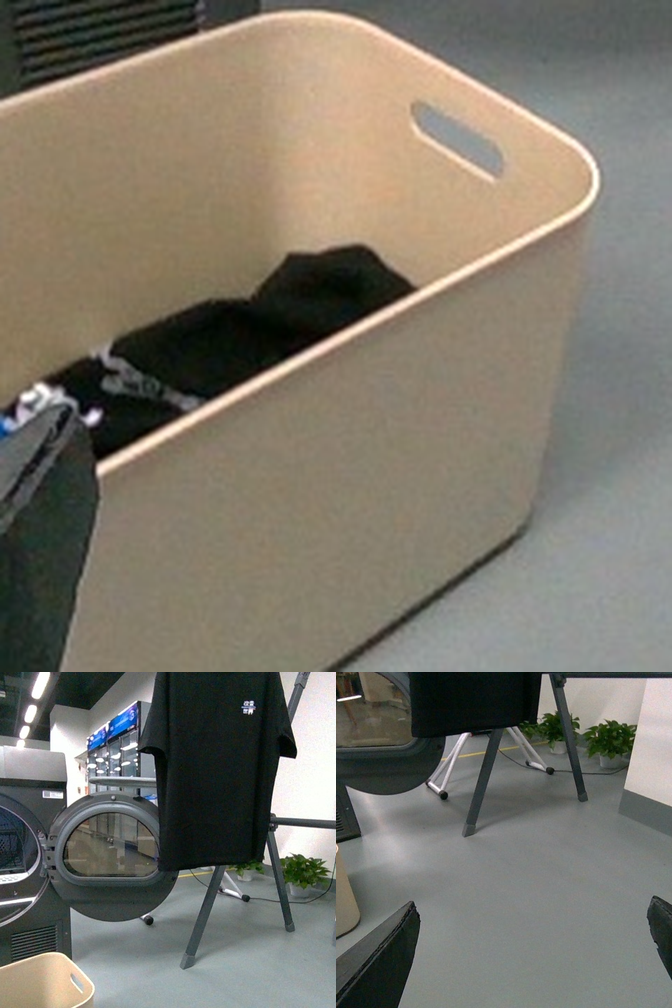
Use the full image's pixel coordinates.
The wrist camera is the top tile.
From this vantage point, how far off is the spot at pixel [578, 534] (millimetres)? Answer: I'd say 811 mm.
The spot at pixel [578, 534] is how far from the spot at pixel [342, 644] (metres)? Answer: The distance is about 0.18 m.
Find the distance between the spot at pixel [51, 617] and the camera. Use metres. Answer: Looks like 0.10 m.
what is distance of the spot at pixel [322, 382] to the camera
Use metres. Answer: That's 0.57 m.
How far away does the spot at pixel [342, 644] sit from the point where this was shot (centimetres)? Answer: The camera is 72 cm from the spot at pixel [342, 644].
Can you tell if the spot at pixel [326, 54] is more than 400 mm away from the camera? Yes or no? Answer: yes
